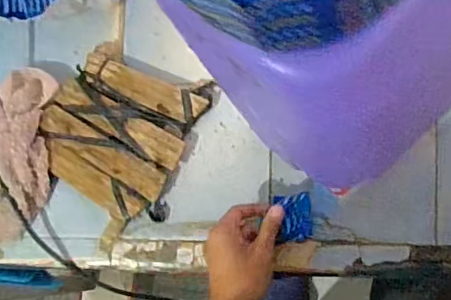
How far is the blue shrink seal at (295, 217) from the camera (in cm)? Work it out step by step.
Edge pixels: (291, 194), (296, 242)
Physical span ≈ 5.5 cm
Span in pixels = √((296 − 291)² + (242 − 194)²) = 48 px
Focal length ≈ 500 px
Distance from the camera = focal length × physical span ÷ span in pixels = 500 × 5.5 ÷ 48 = 57.3 cm
